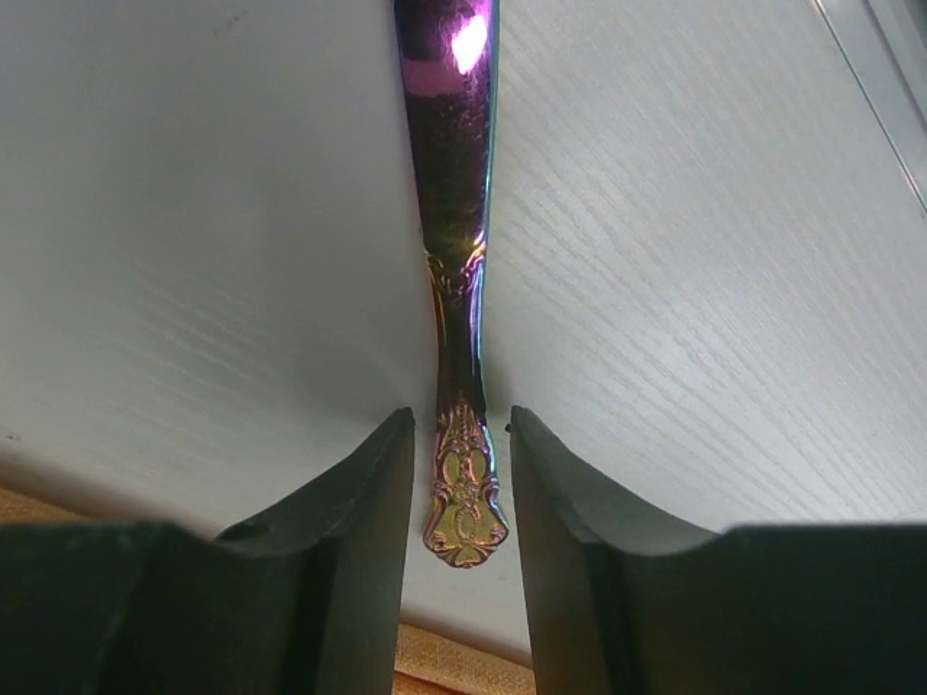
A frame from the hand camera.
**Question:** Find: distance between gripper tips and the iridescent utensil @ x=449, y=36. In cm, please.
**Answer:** 8.9 cm.

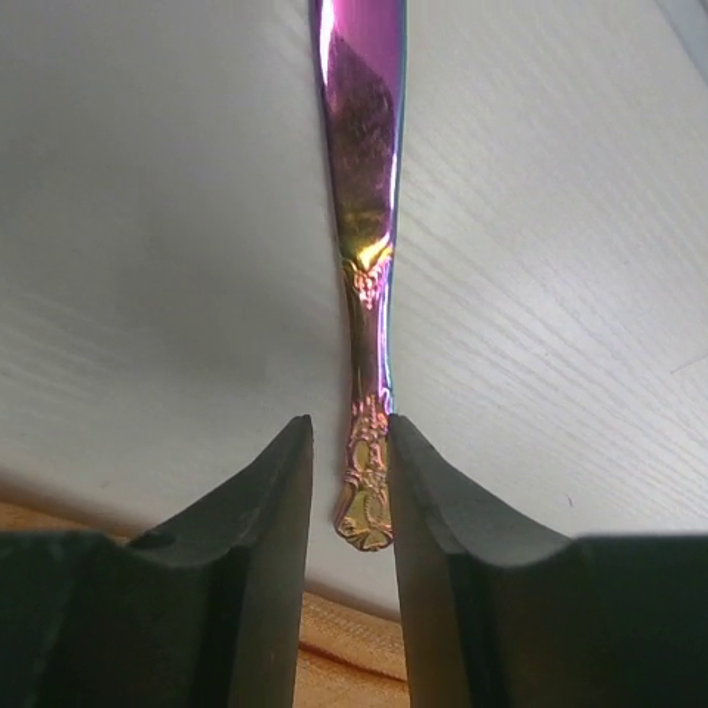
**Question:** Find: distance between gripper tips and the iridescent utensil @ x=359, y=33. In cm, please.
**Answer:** 9.0 cm.

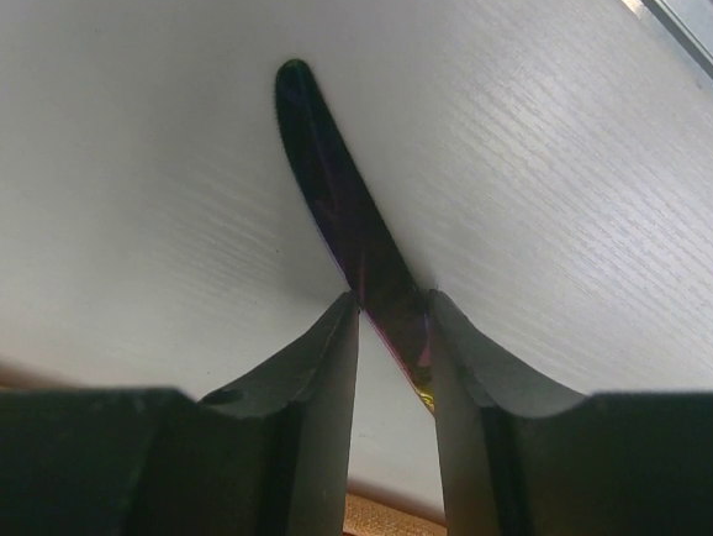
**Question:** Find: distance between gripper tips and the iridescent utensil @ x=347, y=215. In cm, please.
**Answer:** 3.4 cm.

